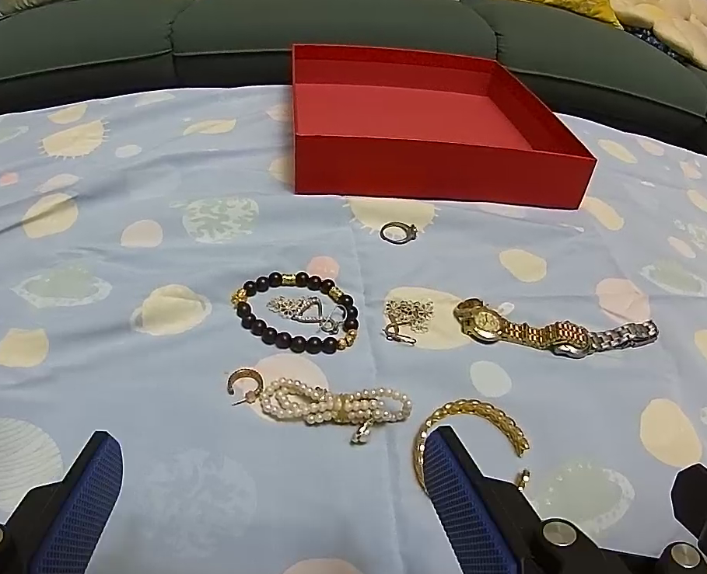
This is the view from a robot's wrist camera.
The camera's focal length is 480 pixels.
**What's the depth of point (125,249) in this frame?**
Maybe 0.287 metres.

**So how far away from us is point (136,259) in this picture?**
0.281 metres or so.

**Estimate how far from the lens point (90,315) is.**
0.241 metres.

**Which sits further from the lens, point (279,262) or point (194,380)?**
Point (279,262) lies farther out.

